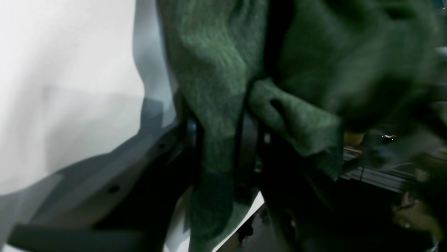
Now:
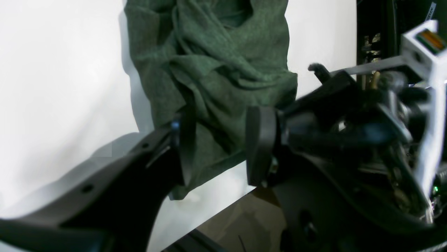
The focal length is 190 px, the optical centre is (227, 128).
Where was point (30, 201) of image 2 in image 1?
out of view
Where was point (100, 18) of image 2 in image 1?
out of view
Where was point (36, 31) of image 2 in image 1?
out of view
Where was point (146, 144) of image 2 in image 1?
on the gripper
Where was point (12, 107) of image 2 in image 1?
out of view
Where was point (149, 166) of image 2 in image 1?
on the gripper
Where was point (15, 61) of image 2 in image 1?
out of view
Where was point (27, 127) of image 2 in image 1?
out of view
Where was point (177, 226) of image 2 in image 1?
out of view
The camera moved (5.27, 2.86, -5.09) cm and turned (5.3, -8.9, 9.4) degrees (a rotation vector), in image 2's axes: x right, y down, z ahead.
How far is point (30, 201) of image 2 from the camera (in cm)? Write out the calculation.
In image 1: out of view, so can't triangulate
Depth ~ 11.1 cm
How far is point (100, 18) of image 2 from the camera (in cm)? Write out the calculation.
In image 1: out of view, so can't triangulate
Depth ~ 12.9 cm
